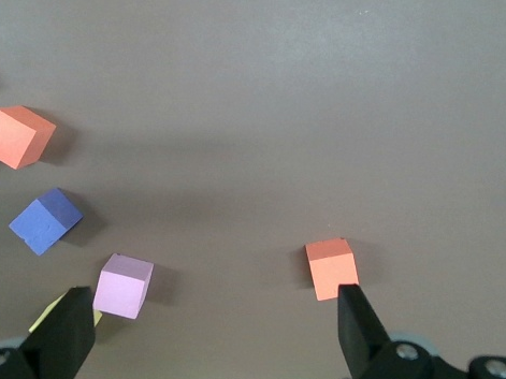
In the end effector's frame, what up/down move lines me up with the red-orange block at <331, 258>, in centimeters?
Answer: down: 14.7
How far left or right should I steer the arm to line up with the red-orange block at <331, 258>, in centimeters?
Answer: right: 13.2
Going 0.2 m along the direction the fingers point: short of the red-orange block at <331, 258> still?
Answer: yes
